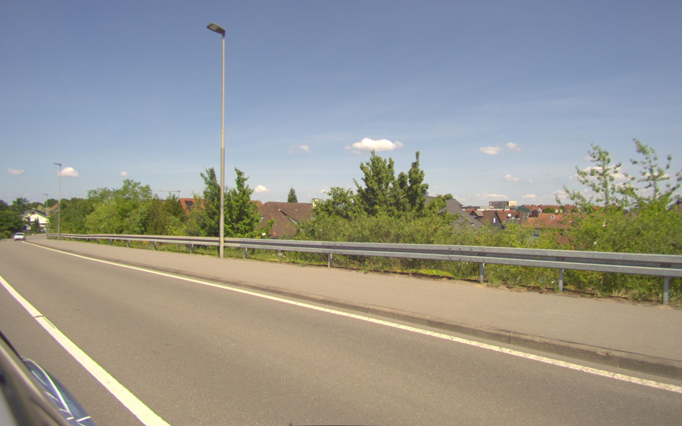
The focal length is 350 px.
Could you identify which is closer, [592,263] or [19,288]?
[592,263]

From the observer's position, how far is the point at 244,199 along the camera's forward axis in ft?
49.7

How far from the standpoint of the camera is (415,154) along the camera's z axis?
14670 mm

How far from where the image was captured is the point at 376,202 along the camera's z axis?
51.6 ft

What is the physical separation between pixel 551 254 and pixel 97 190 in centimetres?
3985

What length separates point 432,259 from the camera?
8262 mm

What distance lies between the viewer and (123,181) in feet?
89.3

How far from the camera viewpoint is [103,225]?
1065 inches

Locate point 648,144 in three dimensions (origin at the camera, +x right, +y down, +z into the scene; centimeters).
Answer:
(881, -185, 999)

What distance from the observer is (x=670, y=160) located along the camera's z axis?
9.32 m

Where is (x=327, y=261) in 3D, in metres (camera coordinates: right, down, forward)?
(-0.24, 1.41, 10.25)

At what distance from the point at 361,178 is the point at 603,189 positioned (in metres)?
8.20

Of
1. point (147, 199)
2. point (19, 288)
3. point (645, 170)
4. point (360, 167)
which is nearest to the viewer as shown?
point (19, 288)

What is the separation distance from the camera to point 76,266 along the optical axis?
12491 mm

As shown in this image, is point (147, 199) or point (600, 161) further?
point (147, 199)

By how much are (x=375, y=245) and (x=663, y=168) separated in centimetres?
817

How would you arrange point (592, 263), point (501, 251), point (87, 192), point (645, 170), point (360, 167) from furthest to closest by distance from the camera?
point (87, 192), point (360, 167), point (645, 170), point (501, 251), point (592, 263)

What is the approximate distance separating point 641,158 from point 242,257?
41.2 feet

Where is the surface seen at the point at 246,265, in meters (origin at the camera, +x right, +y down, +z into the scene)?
(-2.62, 1.53, 10.46)

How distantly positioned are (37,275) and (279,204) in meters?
33.5

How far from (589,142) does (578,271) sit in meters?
6.18

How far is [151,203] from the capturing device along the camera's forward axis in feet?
88.1

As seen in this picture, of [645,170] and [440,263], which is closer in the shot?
[440,263]
